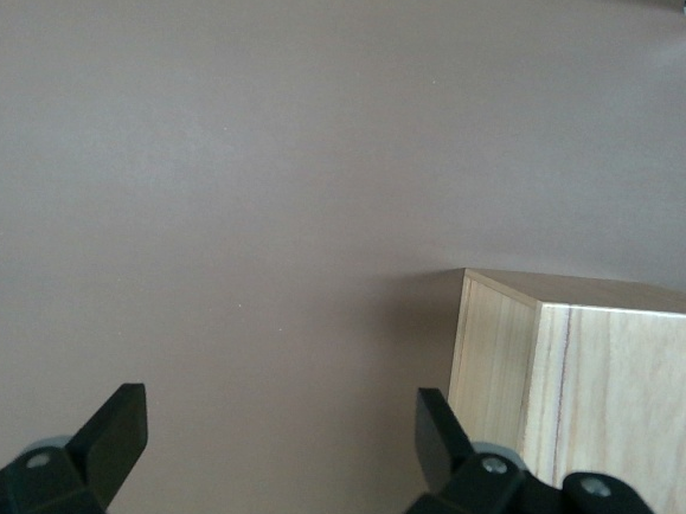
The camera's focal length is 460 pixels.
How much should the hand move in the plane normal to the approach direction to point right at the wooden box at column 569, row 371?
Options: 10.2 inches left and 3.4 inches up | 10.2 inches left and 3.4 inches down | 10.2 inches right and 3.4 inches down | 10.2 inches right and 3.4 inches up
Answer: 10.2 inches right and 3.4 inches down
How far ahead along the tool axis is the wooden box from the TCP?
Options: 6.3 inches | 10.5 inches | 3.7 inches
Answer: 10.5 inches
